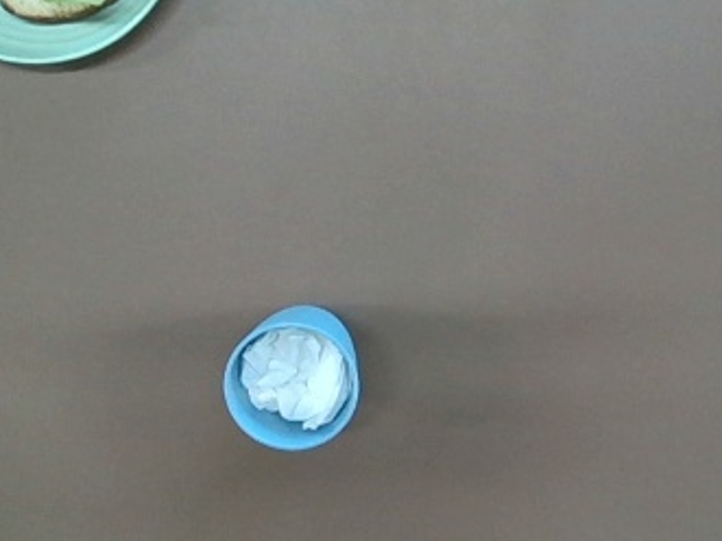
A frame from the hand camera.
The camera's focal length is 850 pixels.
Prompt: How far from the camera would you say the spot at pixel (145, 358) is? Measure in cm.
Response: 60.8

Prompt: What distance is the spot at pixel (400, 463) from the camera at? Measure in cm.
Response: 61.5

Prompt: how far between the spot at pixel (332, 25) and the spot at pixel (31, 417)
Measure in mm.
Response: 350

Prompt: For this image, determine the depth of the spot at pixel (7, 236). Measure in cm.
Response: 59.6

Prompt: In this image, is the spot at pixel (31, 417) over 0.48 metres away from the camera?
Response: yep

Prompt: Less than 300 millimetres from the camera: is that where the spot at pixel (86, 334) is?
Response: nope

